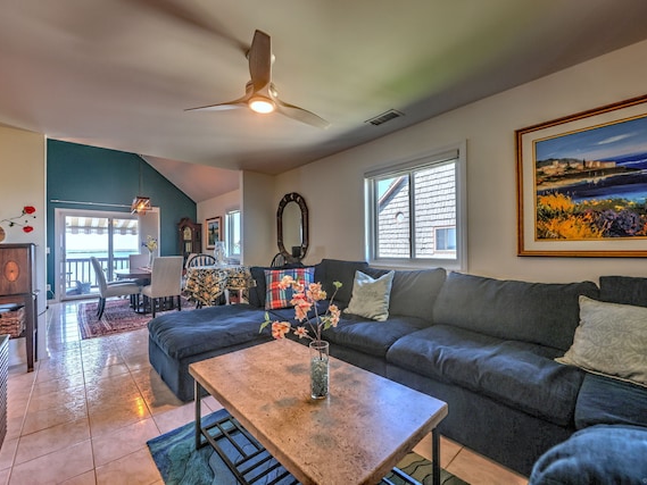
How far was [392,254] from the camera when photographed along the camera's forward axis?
11.3 ft

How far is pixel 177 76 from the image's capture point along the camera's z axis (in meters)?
2.19

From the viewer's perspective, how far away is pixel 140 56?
196 cm

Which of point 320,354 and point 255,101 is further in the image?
point 255,101

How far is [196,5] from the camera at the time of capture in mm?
1530

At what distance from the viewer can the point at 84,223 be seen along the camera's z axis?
7.20 m

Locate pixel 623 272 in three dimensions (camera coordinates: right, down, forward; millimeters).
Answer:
(1997, 196, 1841)

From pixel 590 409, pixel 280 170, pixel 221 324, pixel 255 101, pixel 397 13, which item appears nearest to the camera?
pixel 590 409

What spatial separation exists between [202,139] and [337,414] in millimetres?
3349

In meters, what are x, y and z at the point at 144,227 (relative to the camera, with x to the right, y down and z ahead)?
(-4.58, -0.38, 7.86)

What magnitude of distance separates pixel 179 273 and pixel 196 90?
10.5ft

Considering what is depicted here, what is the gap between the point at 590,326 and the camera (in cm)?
155

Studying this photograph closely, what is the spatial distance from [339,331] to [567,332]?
1.54 metres

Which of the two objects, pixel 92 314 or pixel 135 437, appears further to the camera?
pixel 92 314

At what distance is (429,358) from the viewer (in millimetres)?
1786

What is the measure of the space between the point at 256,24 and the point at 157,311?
16.3 feet

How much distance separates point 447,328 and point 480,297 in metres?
0.35

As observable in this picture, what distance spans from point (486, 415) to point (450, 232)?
1721 mm

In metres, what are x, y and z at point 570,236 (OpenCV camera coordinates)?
(1.81, -0.04, 2.05)

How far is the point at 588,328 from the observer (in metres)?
1.56

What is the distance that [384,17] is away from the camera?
159 centimetres

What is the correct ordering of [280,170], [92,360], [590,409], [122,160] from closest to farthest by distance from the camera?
[590,409]
[92,360]
[280,170]
[122,160]

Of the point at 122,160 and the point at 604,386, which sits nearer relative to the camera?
the point at 604,386
